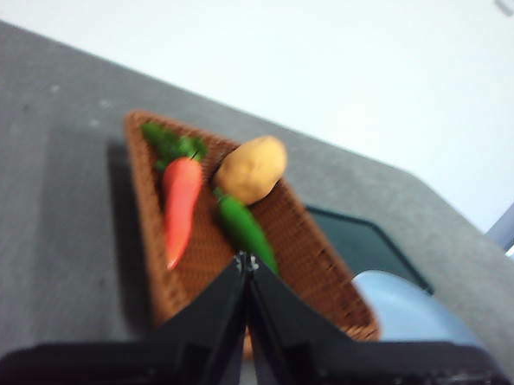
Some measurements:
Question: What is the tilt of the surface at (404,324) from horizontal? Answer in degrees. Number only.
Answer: 3

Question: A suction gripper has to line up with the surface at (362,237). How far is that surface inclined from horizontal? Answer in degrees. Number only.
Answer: 0

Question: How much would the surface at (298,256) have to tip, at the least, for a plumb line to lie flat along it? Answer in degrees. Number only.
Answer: 26

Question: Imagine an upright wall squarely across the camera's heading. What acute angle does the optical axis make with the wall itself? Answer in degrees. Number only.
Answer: 66

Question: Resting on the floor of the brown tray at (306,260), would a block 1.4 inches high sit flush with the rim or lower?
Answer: yes

